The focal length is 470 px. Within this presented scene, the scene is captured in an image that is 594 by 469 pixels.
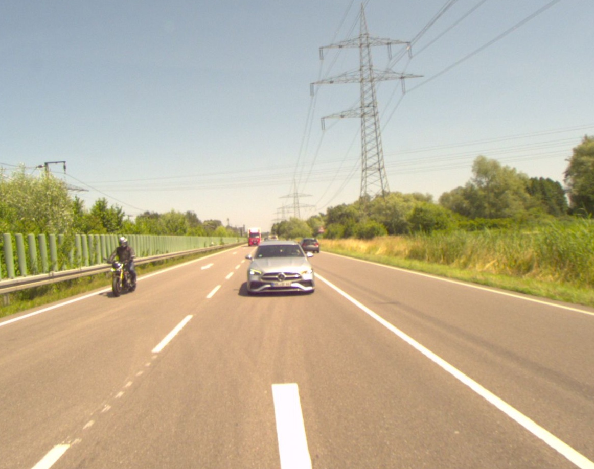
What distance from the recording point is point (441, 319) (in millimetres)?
9080

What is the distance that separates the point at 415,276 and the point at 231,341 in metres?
12.1

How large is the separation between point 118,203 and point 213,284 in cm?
1514

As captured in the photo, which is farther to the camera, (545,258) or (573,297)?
(545,258)

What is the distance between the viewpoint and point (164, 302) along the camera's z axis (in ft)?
40.9

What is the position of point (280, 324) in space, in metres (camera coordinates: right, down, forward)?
(-0.36, 1.73, 8.92)

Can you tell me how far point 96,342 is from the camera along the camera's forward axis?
25.0 feet

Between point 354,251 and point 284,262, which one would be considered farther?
point 354,251

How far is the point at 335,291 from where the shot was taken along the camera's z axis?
1382 cm

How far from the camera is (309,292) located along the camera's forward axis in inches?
520

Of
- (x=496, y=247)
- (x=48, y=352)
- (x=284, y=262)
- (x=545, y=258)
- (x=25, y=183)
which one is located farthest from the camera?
(x=25, y=183)

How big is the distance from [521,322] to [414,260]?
16.5 m

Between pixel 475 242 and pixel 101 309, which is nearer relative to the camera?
pixel 101 309

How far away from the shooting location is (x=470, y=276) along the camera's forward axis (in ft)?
52.6

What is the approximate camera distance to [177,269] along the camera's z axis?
84.0 feet

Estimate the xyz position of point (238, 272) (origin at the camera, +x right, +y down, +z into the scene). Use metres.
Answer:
(-2.88, 1.84, 22.06)

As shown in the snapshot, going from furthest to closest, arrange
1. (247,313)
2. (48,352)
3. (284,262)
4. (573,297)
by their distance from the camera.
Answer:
(284,262)
(573,297)
(247,313)
(48,352)

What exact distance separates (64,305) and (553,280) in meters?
14.0

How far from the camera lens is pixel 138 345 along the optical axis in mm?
7393

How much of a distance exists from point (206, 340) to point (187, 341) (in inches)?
12.7

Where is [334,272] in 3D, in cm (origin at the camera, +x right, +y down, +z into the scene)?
(152, 169, 2082)

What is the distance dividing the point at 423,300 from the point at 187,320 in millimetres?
5805

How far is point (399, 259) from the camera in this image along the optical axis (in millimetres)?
26805
